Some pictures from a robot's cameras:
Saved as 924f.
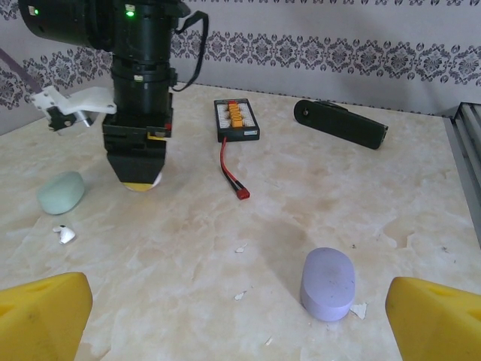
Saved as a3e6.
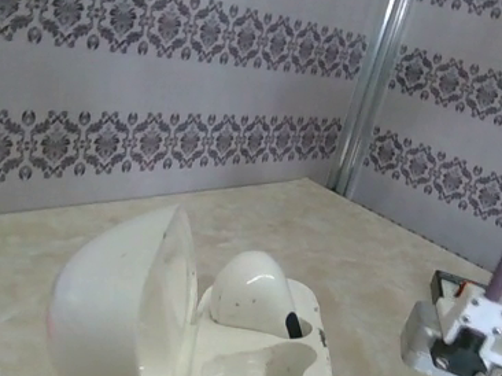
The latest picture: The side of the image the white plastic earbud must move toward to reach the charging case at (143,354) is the left.
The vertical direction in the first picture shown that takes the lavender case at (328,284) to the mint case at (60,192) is up.
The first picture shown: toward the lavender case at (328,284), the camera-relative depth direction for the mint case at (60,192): closer
